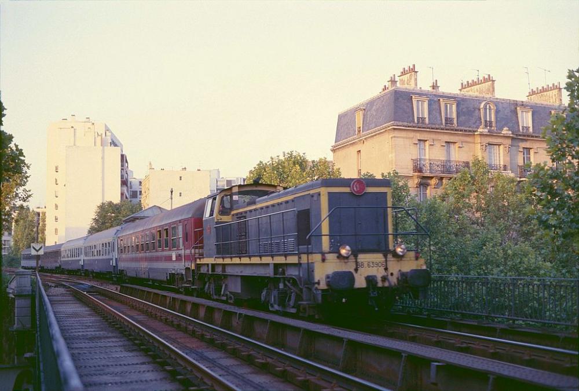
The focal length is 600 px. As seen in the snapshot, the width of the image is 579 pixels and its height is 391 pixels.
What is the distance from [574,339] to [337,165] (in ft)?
126

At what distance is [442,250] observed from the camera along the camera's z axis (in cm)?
2203

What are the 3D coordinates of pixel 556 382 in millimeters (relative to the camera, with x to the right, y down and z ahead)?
(3006, 2104, 6789)

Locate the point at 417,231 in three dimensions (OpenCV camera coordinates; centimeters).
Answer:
(281, 80, 1327)

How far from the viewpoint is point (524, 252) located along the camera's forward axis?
21812 millimetres

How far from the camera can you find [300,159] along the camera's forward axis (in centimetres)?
4138

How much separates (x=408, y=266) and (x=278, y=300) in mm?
3237

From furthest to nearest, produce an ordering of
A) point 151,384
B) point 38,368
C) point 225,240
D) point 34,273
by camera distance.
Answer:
1. point 34,273
2. point 225,240
3. point 38,368
4. point 151,384

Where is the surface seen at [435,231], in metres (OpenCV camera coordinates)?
(5.74, 1.43, 23.69)

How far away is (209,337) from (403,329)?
425 cm

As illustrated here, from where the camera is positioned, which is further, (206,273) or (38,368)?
(206,273)

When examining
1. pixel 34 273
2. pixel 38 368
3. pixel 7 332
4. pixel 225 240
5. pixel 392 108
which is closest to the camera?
pixel 38 368

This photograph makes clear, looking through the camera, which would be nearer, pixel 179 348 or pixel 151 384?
pixel 151 384

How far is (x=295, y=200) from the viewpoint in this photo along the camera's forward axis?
46.9 ft

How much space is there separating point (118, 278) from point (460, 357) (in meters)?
30.5

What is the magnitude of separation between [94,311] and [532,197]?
14439 millimetres

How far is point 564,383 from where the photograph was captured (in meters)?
6.82

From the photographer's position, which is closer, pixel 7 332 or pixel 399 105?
pixel 7 332

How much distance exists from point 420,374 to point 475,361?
2.55ft

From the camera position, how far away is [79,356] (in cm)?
1198

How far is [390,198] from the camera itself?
13969 millimetres

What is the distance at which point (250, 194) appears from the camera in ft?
60.3

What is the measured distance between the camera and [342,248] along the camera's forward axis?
12281 mm
